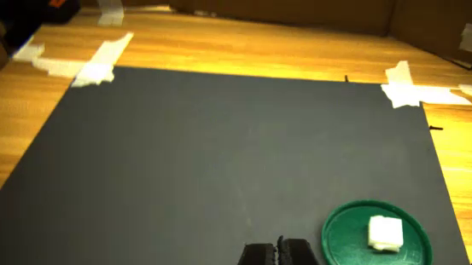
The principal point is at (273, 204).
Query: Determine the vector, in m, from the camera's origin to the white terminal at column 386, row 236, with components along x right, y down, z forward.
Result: (0.073, 0.021, 0.337)
